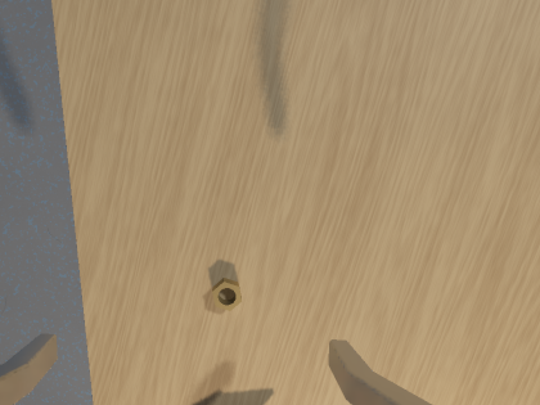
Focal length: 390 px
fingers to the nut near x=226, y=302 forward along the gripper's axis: 5.2 centimetres
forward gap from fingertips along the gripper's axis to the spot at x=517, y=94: 5.4 centimetres
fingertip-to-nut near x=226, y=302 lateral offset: 1.3 centimetres to the right
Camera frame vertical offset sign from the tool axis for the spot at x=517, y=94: up
